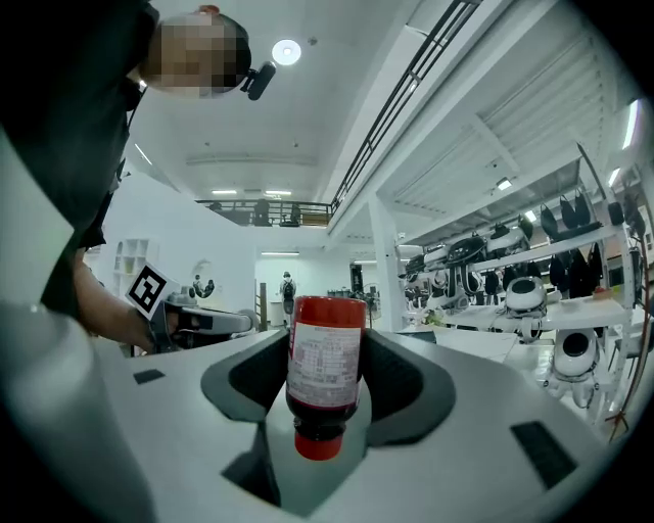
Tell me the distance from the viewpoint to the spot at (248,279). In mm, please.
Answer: 2346 mm
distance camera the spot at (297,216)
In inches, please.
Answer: 184.5 in
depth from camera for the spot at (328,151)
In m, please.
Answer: 4.810 m
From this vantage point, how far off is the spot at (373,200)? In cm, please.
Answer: 211.2 cm
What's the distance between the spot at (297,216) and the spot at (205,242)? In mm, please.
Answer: 2909 mm
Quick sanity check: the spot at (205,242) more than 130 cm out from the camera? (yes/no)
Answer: Yes
